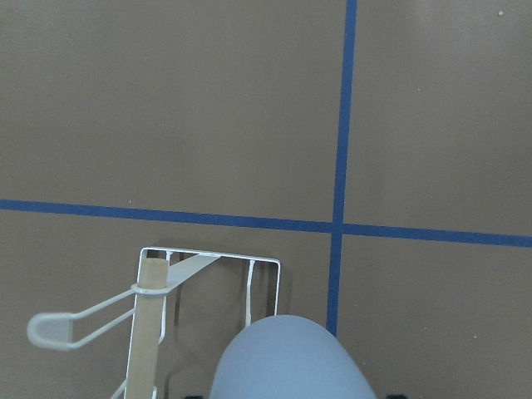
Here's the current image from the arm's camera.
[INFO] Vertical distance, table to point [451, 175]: 0.0 cm
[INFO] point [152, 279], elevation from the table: 17.5 cm
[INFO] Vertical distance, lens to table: 36.5 cm
